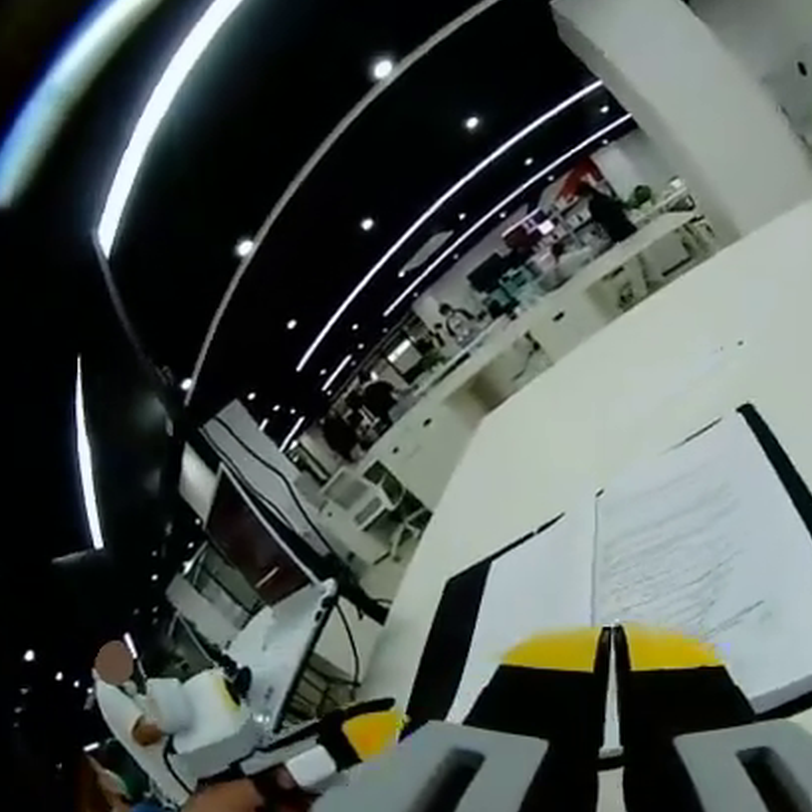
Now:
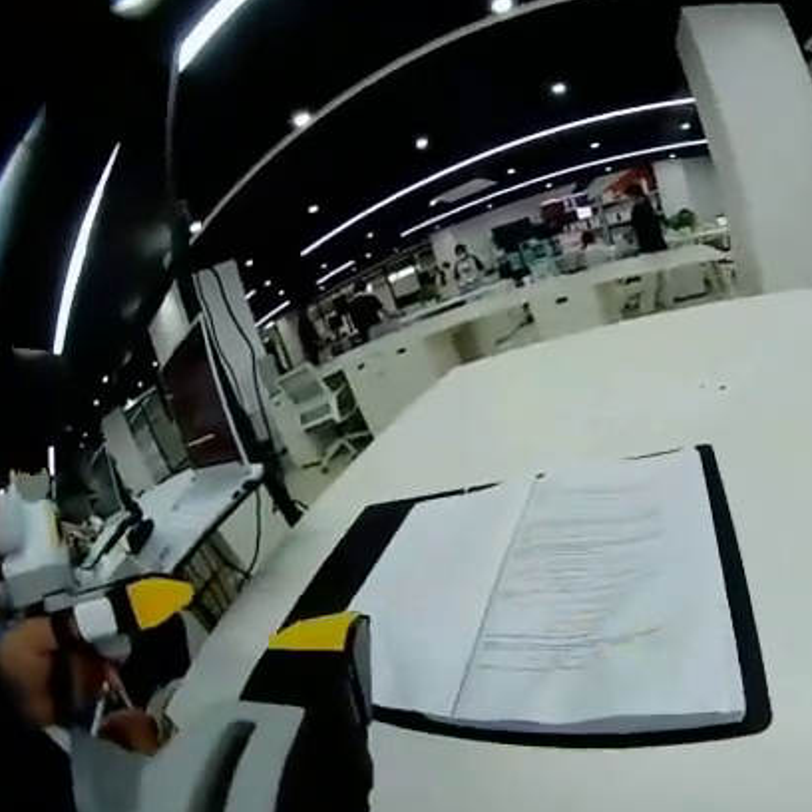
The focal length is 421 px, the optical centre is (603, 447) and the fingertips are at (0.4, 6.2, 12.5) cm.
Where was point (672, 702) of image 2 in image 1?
[799, 666]
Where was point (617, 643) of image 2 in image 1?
[729, 628]
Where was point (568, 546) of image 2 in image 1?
[648, 551]
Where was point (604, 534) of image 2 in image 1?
[679, 527]
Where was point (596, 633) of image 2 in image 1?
[705, 626]
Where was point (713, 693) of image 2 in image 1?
out of view
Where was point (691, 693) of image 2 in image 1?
out of view
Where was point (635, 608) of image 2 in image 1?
[734, 588]
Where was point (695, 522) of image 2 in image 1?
[762, 484]
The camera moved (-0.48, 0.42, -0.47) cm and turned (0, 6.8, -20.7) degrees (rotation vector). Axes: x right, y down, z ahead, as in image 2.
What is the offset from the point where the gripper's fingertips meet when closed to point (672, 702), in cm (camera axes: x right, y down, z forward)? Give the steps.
Same point in image 1: (799, 666)
Lens distortion: too large to triangulate
Depth by eye ≈ 20.6 cm
Right of the camera ≈ 3.9 cm
Down from the camera ≈ 14.5 cm
Offset = (right, down, depth) − fingertips = (3.9, 14.5, 20.6) − (0.4, 6.2, 12.5) = (3.5, 8.3, 8.1) cm
Between the fingers? no
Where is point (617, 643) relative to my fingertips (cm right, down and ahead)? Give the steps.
Same point in image 1: (729, 628)
Lens distortion: too large to triangulate
Depth by eye ≈ 25.5 cm
Right of the camera ≈ 1.0 cm
Down from the camera ≈ 12.9 cm
Offset = (right, down, depth) − fingertips = (1.0, 12.9, 25.5) − (0.4, 6.2, 12.5) = (0.6, 6.7, 13.0) cm
Between the fingers? no
